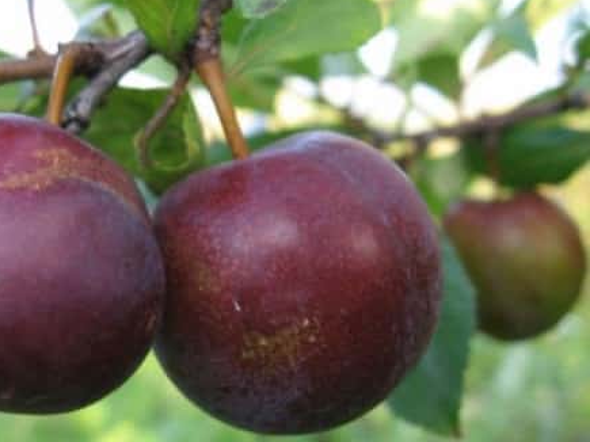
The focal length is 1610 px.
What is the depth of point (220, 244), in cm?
20.9
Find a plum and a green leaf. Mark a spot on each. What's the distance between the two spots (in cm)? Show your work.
Plum: pixel (296, 284), depth ≈ 20.5 cm
Green leaf: pixel (441, 358), depth ≈ 27.3 cm
Gap in the image plane ≈ 3.4 cm
Depth gap = 27.3 - 20.5 = 6.8 cm
Straight-line distance = sqrt(gap in the image plane^2 + depth gap^2) = sqrt(3.4^2 + 6.8^2) = 7.6 cm
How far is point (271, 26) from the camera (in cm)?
24.7
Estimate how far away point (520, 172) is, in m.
0.341
